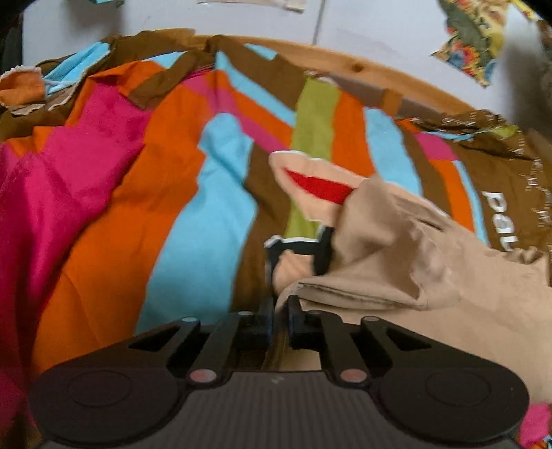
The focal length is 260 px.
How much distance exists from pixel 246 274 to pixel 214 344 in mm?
130

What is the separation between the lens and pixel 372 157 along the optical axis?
1.396 ft

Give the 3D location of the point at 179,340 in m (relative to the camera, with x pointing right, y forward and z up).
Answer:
(-0.033, 0.075, -0.034)

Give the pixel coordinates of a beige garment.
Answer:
(397, 256)

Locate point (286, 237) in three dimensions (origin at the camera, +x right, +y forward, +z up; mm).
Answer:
(9, 266, 1)

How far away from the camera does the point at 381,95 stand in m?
0.50

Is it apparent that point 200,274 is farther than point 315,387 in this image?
Yes

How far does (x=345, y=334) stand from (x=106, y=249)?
137mm

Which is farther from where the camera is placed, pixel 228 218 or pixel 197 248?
pixel 228 218

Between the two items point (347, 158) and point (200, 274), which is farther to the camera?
point (347, 158)

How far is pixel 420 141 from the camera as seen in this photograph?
1.636ft

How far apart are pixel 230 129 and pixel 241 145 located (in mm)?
21

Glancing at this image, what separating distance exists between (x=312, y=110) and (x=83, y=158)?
0.36m

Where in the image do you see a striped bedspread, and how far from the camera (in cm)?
(173, 193), 17.8 cm

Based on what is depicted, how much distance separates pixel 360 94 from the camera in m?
0.51

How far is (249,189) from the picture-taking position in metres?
0.26

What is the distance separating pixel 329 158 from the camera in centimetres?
38.2

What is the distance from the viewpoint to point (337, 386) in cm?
5.5

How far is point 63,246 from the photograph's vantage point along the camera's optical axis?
0.10 m
